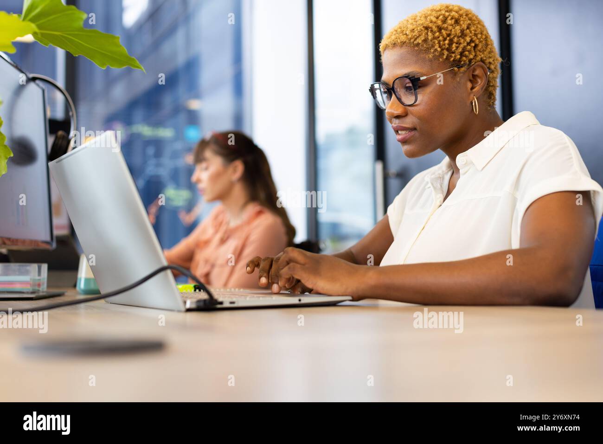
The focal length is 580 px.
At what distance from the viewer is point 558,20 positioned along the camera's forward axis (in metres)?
2.45

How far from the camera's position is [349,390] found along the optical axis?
33 centimetres

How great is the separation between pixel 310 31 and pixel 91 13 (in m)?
1.39

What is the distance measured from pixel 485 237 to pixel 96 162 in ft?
2.53

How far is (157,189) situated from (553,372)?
3664mm

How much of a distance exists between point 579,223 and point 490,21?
7.12 ft

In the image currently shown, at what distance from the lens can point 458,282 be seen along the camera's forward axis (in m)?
0.87

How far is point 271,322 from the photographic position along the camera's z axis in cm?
65

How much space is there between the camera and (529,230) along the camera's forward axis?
96 cm

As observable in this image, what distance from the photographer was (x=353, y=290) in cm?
91

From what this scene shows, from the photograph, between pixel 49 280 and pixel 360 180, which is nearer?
pixel 49 280

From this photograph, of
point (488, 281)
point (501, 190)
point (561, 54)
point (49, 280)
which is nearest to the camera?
point (488, 281)

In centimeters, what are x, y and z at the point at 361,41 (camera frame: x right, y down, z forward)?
(39, -117, 379)

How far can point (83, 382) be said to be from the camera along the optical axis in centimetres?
34

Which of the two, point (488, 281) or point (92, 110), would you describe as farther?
point (92, 110)

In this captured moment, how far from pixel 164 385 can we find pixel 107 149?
46 centimetres

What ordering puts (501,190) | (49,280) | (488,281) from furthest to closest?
1. (49,280)
2. (501,190)
3. (488,281)

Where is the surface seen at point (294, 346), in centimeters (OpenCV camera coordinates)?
(-1, 10, 48)

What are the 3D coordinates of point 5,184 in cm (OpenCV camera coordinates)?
(-57, -7, 112)

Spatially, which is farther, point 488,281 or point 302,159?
point 302,159

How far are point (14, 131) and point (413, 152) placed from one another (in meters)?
0.86

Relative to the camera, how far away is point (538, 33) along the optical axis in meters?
2.56

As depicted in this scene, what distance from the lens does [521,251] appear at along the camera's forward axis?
2.95 ft
